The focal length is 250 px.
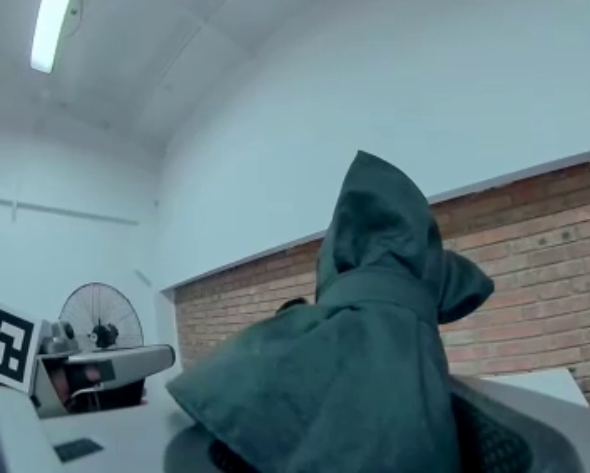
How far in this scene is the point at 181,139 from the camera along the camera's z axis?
2656mm

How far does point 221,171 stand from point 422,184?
1.437 meters

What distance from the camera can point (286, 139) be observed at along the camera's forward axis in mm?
1359

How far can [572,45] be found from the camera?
1.357 feet

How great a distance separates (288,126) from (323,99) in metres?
0.251

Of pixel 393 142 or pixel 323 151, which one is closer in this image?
pixel 393 142

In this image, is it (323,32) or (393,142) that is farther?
(323,32)

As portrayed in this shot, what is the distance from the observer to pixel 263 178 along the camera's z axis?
1.446m

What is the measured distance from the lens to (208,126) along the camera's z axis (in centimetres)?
217.8

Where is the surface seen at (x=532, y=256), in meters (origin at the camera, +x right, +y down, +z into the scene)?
(0.764, 0.064, 0.585)

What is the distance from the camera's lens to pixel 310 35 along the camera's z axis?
1419mm

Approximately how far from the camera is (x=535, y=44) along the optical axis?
0.515 metres

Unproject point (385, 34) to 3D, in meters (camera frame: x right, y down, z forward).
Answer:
(0.378, -1.016, 1.007)

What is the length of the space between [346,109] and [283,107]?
48.8 cm

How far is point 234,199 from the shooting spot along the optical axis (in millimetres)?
1628

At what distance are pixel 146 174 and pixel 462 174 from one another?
314.0 cm

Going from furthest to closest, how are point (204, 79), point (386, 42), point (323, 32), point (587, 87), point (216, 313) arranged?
point (204, 79)
point (216, 313)
point (323, 32)
point (386, 42)
point (587, 87)

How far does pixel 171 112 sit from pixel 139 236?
1.302 m

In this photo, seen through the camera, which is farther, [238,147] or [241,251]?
[238,147]

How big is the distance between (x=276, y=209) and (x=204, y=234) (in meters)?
0.788

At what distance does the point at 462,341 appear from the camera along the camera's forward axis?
71.8cm

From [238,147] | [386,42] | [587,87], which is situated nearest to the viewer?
[587,87]

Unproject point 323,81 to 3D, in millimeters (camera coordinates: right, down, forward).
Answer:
(112, -831, 1241)
